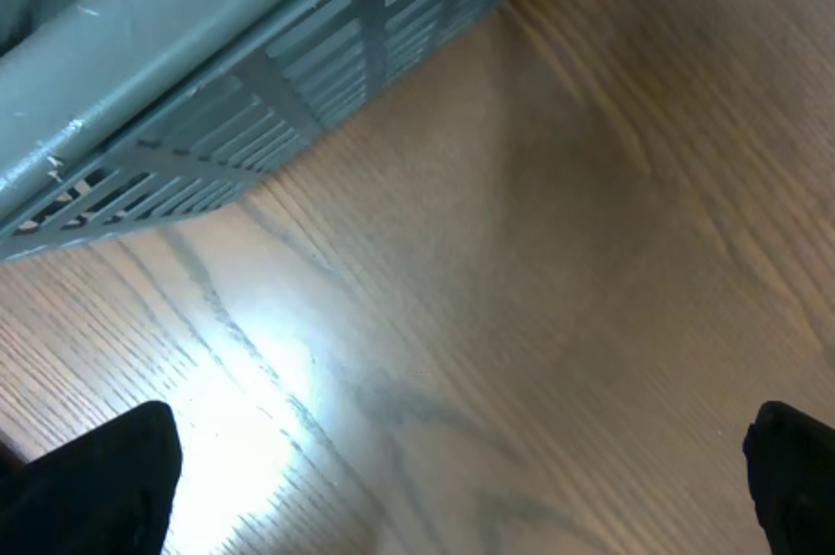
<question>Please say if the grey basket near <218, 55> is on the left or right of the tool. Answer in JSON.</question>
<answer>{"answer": "left"}</answer>
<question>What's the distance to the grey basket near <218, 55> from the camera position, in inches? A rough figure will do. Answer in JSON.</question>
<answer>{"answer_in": 5}</answer>
